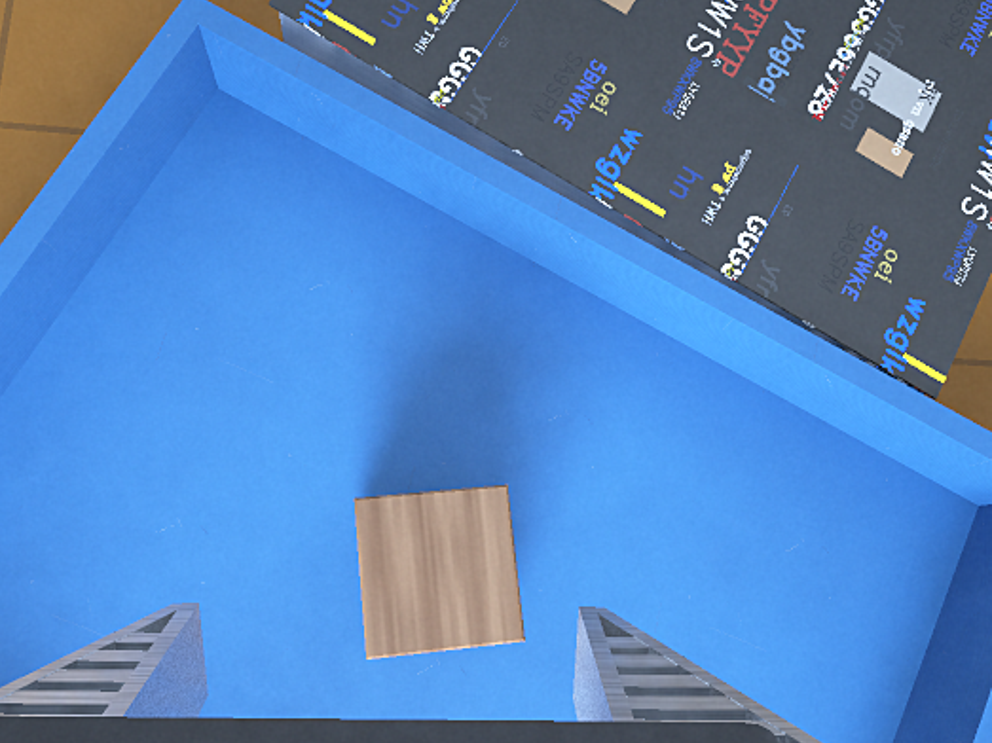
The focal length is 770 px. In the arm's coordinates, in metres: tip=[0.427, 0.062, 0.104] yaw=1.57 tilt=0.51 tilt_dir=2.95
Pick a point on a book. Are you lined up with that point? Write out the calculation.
Book: at (702, 86)
Going straight down, the gripper lands at: (383, 627)
Gap right in the picture ≈ 0.089 m
Gap up in the picture ≈ 0.154 m
Picture right, in the arm's axes = (cos(yaw), sin(yaw)) = (cos(1.57), sin(1.57)) = (0.001, 1.000)
Picture up, in the arm's axes = (-sin(yaw), cos(yaw)) = (-1.000, 0.001)
Move = gap right × picture right + gap up × picture up = 0.089 × (0.001, 1.000) + 0.154 × (-1.000, 0.001) = (-0.154, 0.089) m
Goal = tip + move = (0.427, 0.062) + (-0.154, 0.089) = (0.273, 0.151) m
Length of the move = √((-0.154)² + 0.089²) = 0.178 m
Lined up (within 0.02 m)? 0.178 ≥ 0.02, so no
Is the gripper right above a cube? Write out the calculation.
Cube: at (437, 571)
Going straight down, the gripper lands at: (383, 627)
Gap right in the picture ≈ 0.012 m
Gap up in the picture ≈ 0.013 m
Picture right, in the arm's axes = (cos(yaw), sin(yaw)) = (cos(1.57), sin(1.57)) = (0.001, 1.000)
Picture up, in the arm's axes = (-sin(yaw), cos(yaw)) = (-1.000, 0.001)
Move = gap right × picture right + gap up × picture up = 0.012 × (0.001, 1.000) + 0.013 × (-1.000, 0.001) = (-0.013, 0.012) m
Goal = tip + move = (0.427, 0.062) + (-0.013, 0.012) = (0.414, 0.074) m
Length of the move = √((-0.013)² + 0.012²) = 0.018 m
Lined up (within 0.02 m)? 0.018 < 0.02, so yes
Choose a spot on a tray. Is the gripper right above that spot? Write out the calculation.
Tray: at (420, 345)
Going straight down, the gripper lands at: (383, 627)
Gap right in the picture ≈ 0.009 m
Gap up in the picture ≈ 0.079 m
Picture right, in the arm's axes = (cos(yaw), sin(yaw)) = (cos(1.57), sin(1.57)) = (0.001, 1.000)
Picture up, in the arm's axes = (-sin(yaw), cos(yaw)) = (-1.000, 0.001)
Move = gap right × picture right + gap up × picture up = 0.009 × (0.001, 1.000) + 0.079 × (-1.000, 0.001) = (-0.079, 0.009) m
Goal = tip + move = (0.427, 0.062) + (-0.079, 0.009) = (0.348, 0.071) m
Length of the move = √((-0.079)² + 0.009²) = 0.080 m
Lined up (within 0.02 m)? 0.080 ≥ 0.02, so no
